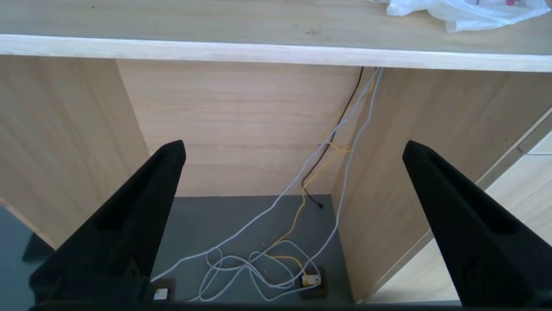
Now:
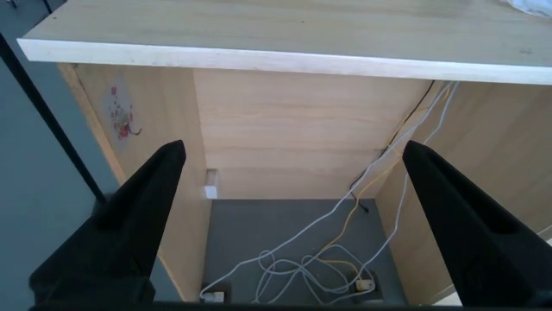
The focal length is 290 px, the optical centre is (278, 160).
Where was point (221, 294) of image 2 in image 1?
[165, 290]
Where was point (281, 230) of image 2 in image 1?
[232, 226]
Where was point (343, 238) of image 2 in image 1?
[293, 233]
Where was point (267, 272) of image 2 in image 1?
[213, 268]
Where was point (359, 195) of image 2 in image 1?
[313, 191]
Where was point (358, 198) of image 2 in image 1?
[313, 194]
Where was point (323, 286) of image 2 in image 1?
[268, 281]
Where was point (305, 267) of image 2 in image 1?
[252, 263]
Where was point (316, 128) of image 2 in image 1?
[254, 123]
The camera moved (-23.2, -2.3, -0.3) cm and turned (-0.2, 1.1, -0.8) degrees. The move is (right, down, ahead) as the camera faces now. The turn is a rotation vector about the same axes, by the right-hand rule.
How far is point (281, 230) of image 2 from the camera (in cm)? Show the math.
In image 1: (232, 226)
Lens distortion: small
With the camera's turn undone = (232, 226) rotated by (0.2, -1.1, 0.8) degrees = (225, 224)
Parallax in x = 225 - 281 = -56 px
Pixels from centre = 225 - 278 = -53 px
Depth = (focal length * move right - pixels from centre * move ahead) / parallax = (290 * (-23.2) - (-53) * (-0.3)) / (-56) = (-6728 - 15.9) / (-56) = -6743.9 / (-56) = 120.4 cm
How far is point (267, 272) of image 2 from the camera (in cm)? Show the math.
In image 1: (213, 268)
Lens distortion: small
With the camera's turn undone = (213, 268) rotated by (0.2, -1.1, 0.8) degrees = (206, 266)
Parallax in x = 206 - 267 = -61 px
Pixels from centre = 206 - 278 = -72 px
Depth = (focal length * move right - pixels from centre * move ahead) / parallax = (290 * (-23.2) - (-72) * (-0.3)) / (-61) = (-6728 - 21.6) / (-61) = -6749.6 / (-61) = 110.6 cm
